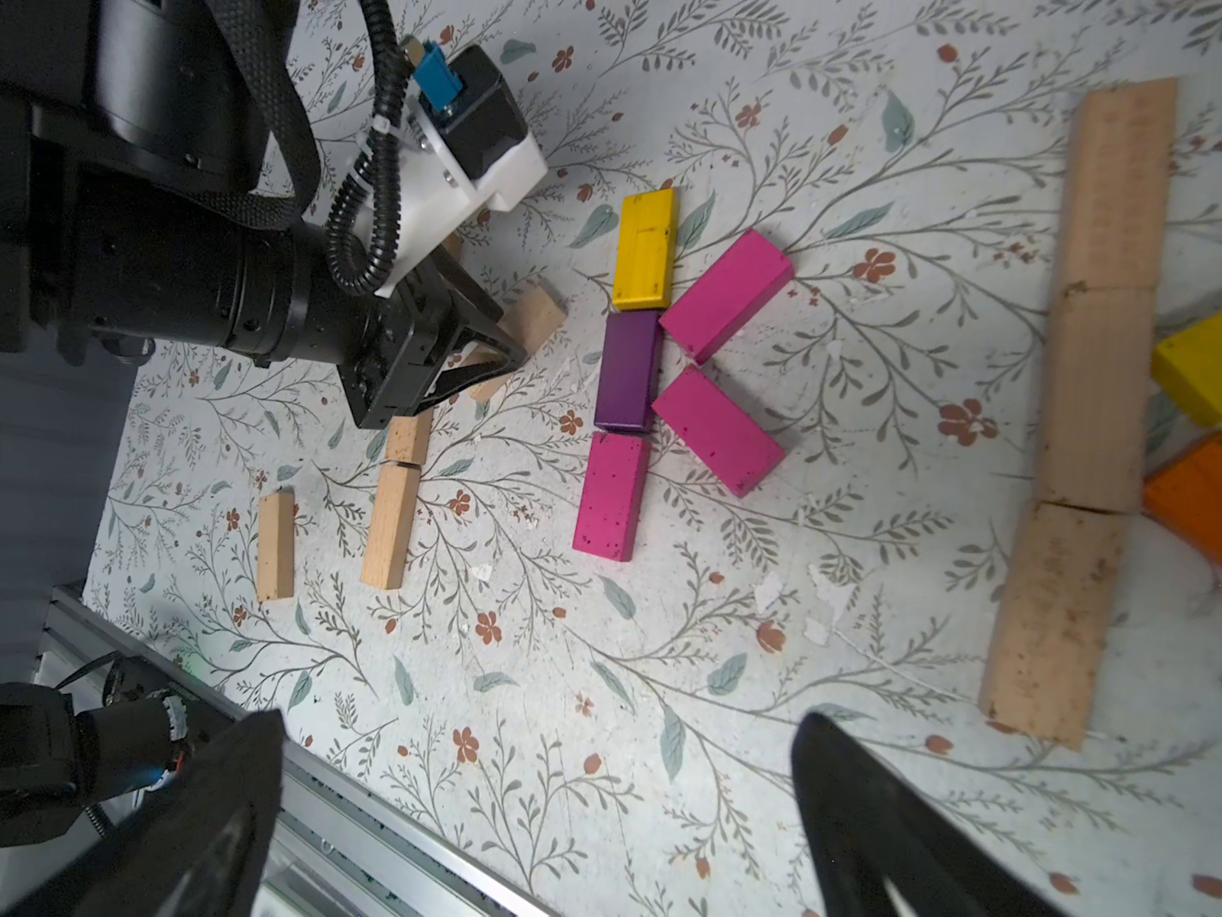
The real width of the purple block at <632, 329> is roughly 3 centimeters.
